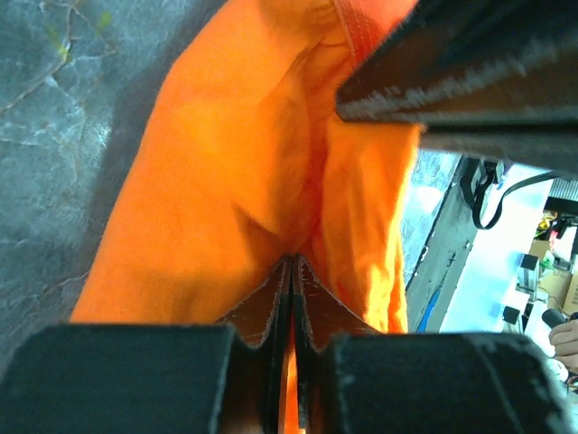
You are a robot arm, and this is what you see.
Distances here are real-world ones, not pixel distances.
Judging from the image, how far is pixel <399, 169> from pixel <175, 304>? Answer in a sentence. A string stretched from pixel <399, 169> to pixel <175, 304> would measure 7.7cm.
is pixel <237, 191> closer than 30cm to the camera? yes
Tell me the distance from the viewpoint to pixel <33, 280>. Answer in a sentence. Pixel <33, 280> sits 8.4cm from the camera.
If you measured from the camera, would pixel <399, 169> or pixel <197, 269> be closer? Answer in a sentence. Comparing pixel <399, 169> with pixel <197, 269>, the nearer to the camera is pixel <399, 169>.
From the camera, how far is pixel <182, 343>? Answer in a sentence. The camera is separated from pixel <182, 343> by 3.3cm.
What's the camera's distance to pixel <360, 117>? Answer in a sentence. The camera sees pixel <360, 117> at a depth of 9.5cm.
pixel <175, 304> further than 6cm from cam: yes
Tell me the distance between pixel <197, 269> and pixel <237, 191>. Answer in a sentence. The segment joining pixel <197, 269> and pixel <237, 191> has a length of 2.7cm.
